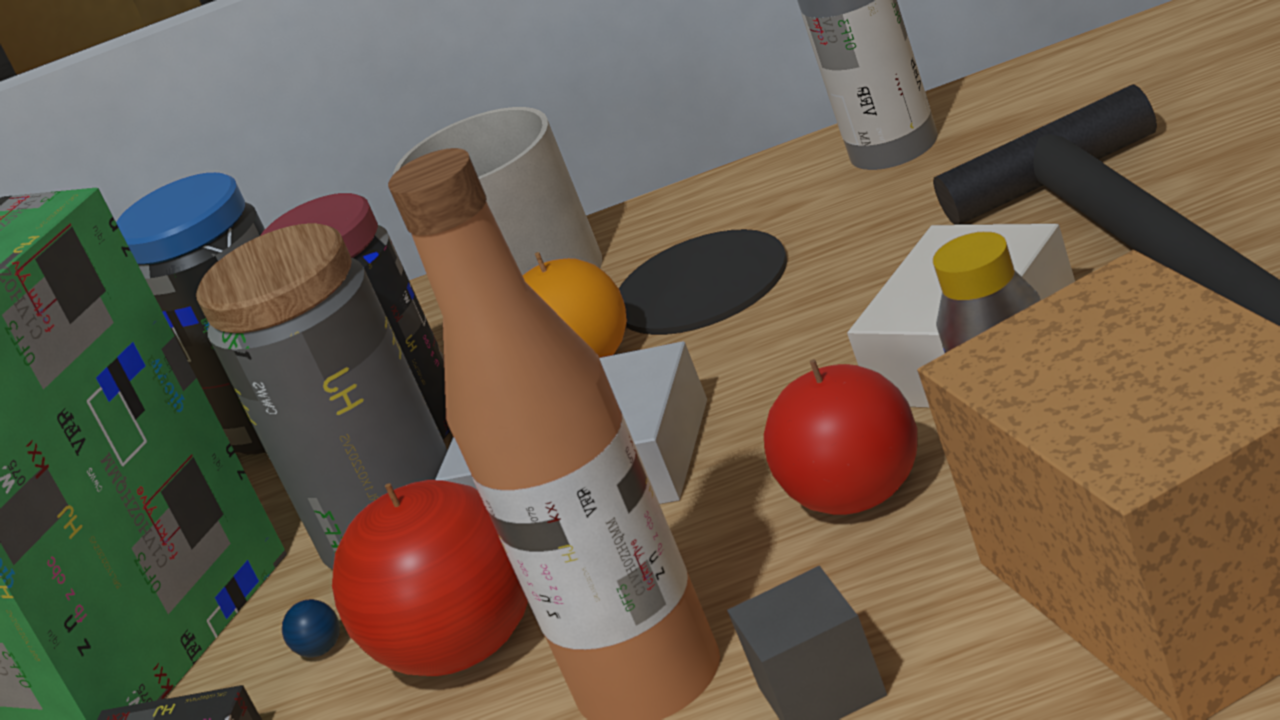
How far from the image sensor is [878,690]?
0.828m

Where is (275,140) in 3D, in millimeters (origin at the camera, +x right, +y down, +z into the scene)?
(-238, -143, 1480)

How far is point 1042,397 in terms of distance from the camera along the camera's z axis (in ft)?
2.588

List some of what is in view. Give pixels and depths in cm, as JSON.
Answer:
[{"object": "jar", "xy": [319, 375], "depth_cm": 96.4}, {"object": "bottle", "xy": [555, 463], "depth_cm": 80.7}]

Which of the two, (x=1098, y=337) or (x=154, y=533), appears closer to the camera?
(x=1098, y=337)

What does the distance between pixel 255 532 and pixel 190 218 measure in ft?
0.532

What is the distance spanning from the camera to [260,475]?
3.739 feet

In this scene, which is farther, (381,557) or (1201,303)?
(381,557)

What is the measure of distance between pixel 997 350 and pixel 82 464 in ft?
1.283

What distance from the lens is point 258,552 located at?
1046 mm

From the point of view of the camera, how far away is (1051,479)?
76.2cm

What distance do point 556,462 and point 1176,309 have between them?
227 millimetres

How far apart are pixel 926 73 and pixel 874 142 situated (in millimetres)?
338

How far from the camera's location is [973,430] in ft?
2.656

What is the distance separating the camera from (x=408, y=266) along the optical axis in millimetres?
1532

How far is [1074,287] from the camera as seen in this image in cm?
84.4

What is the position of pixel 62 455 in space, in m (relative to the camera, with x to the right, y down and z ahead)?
(-0.241, 0.040, 0.947)
